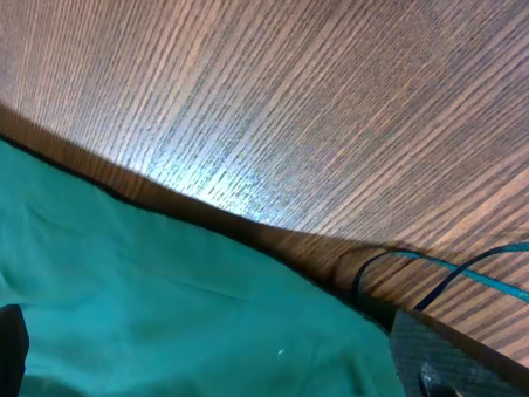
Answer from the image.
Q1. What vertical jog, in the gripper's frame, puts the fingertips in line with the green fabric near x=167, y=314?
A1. 9.7 cm down

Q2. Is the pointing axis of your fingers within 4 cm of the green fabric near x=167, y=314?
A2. no

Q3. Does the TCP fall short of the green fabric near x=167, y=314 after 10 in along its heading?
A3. no

